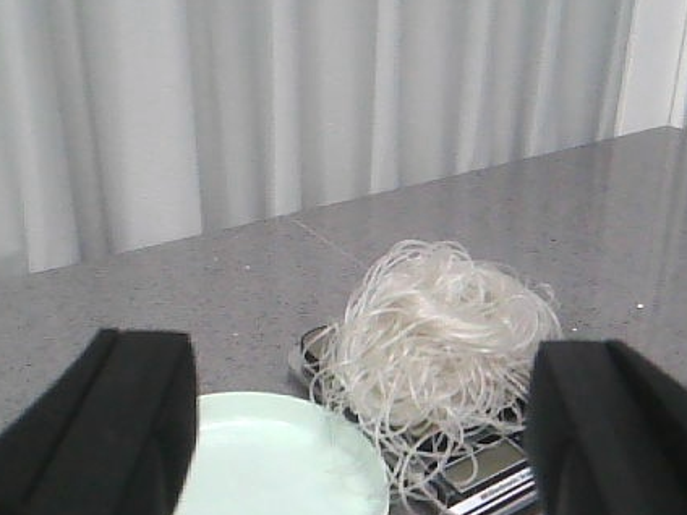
Comparing how far the point at column 277, row 504 and the point at column 145, row 167 are from the camera, the farther is the point at column 145, row 167.
The distance from the camera to the point at column 673, row 20 is 114.9 cm.
The point at column 326, row 149 is at a depth of 90.9 cm.
Looking through the camera, the point at column 140, row 88 is about 75.2 cm away.
The range from the camera to the point at column 29, row 193 is 72.7 cm.
From where the picture was taken, the point at column 226, row 38 is about 79.9 cm away.
